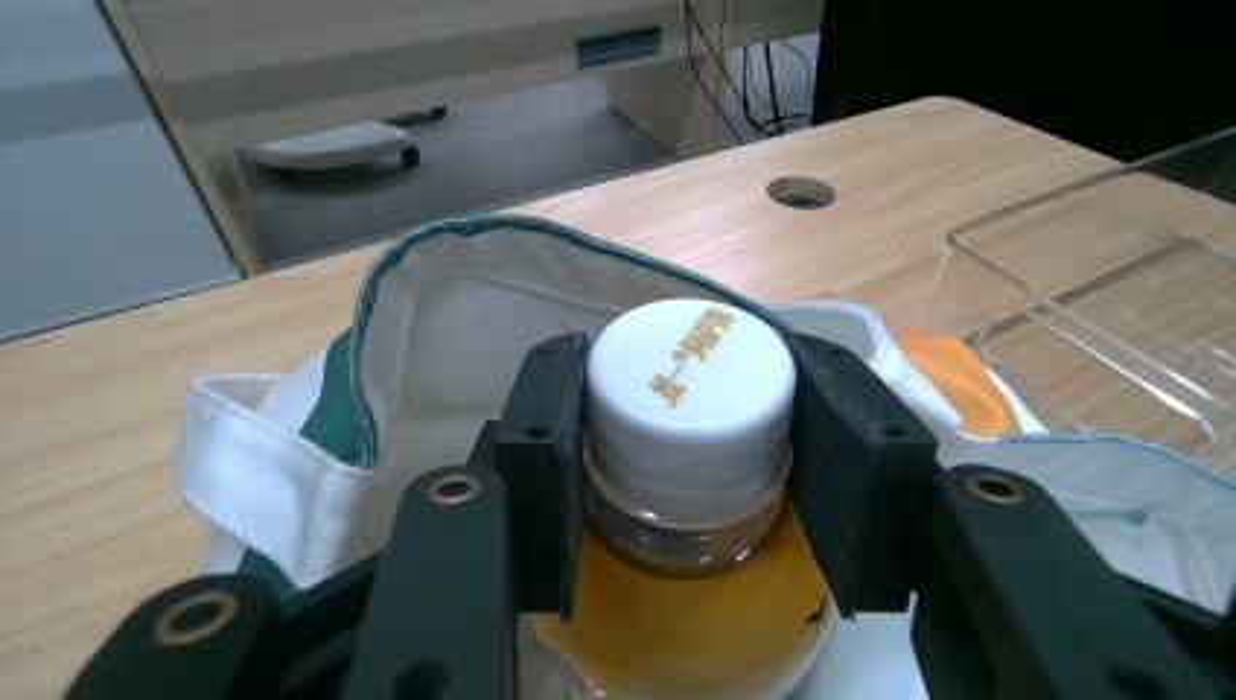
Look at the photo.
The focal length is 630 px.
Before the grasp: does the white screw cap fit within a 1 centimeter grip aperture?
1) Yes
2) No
2
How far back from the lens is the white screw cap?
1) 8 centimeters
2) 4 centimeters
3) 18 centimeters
1
